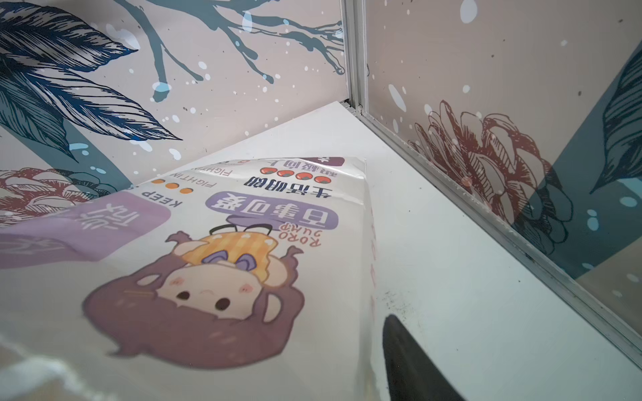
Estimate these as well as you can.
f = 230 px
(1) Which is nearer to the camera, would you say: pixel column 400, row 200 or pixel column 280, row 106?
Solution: Pixel column 400, row 200
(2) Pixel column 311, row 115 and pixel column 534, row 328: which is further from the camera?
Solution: Pixel column 311, row 115
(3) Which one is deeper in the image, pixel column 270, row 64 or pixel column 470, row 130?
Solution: Pixel column 270, row 64
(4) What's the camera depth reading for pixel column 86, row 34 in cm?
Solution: 36 cm
